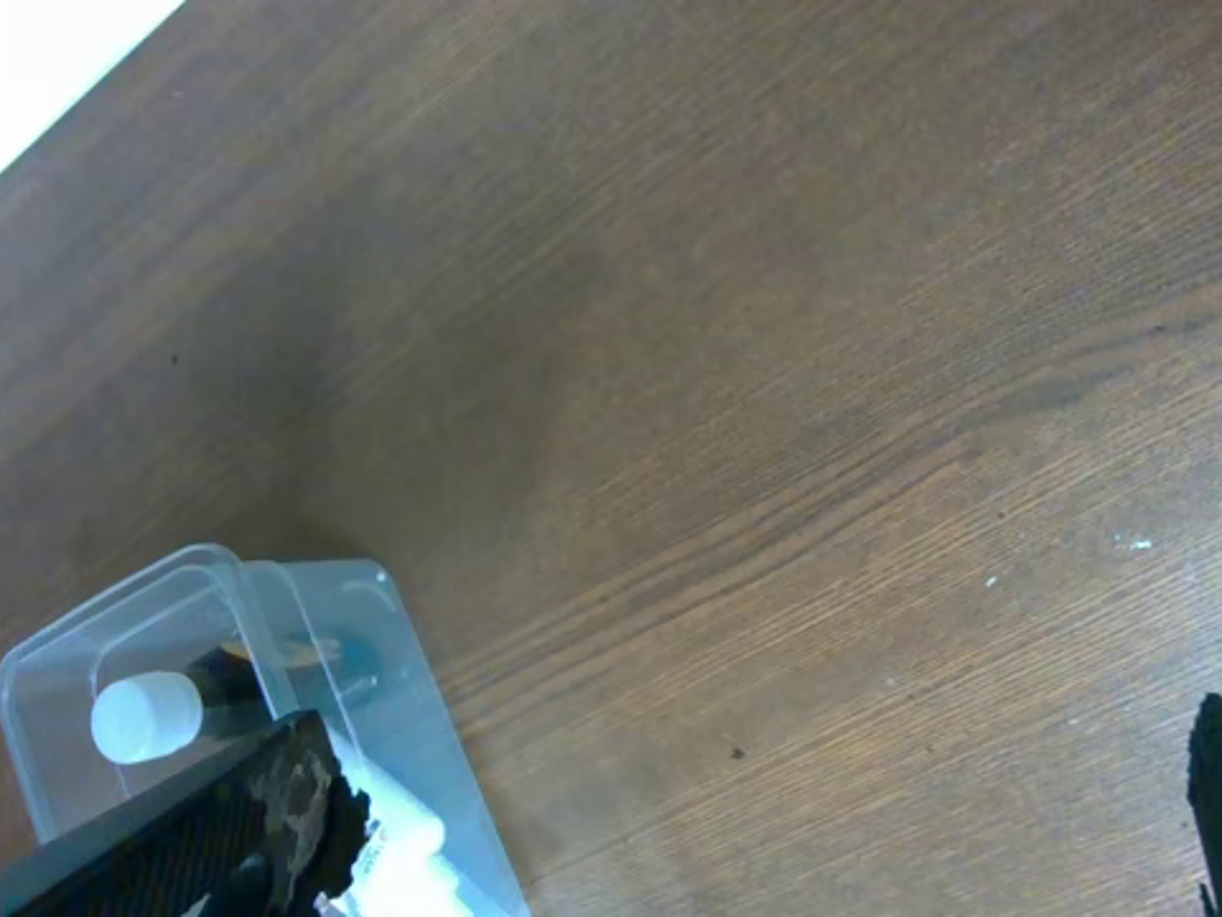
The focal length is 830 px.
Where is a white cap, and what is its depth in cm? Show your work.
Pixel: (146, 709)
Edge pixels: (136, 675), (156, 757)
Size in pixels = √((156 - 136)² + (757 - 675)²) = 84 px
Physical size ≈ 3.0 cm
Depth = focal length · physical size / size in pixels = 830 · 3.0 / 84 = 29.6 cm
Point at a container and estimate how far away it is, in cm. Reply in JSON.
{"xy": [311, 615], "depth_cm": 33.3}
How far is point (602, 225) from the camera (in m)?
0.37
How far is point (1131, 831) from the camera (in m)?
0.31
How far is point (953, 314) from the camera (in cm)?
33.0
